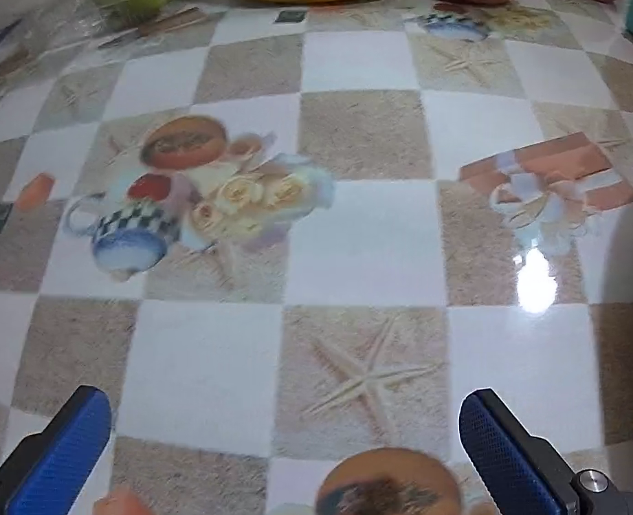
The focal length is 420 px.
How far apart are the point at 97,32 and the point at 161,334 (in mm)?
308

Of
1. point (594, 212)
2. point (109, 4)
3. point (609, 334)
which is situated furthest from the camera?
point (109, 4)

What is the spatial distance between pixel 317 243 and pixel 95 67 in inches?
9.37

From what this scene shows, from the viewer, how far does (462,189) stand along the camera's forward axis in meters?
0.186

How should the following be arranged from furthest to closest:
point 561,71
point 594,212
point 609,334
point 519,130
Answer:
point 561,71 > point 519,130 > point 594,212 > point 609,334

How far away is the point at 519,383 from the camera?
145mm

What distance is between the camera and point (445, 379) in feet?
0.493

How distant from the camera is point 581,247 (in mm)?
168

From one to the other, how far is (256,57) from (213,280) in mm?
153

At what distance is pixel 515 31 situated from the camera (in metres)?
0.243

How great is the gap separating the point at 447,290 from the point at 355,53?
158 millimetres

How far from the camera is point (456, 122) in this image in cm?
20.5

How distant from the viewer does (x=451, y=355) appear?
0.154 meters

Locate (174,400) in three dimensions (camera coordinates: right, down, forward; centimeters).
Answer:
(-5.6, 5.7, 15.5)

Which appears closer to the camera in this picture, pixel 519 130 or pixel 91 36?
pixel 519 130

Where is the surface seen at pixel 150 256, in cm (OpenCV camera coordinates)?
(-7.8, 0.0, 18.9)

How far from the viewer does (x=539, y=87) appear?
0.214m

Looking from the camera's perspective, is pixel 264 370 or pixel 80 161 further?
pixel 80 161

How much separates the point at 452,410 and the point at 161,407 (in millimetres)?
113

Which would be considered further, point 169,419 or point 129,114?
point 129,114

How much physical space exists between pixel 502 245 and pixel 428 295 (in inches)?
1.65

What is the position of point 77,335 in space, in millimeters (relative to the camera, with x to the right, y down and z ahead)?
(-111, 36, 173)

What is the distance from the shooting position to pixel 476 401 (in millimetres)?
101
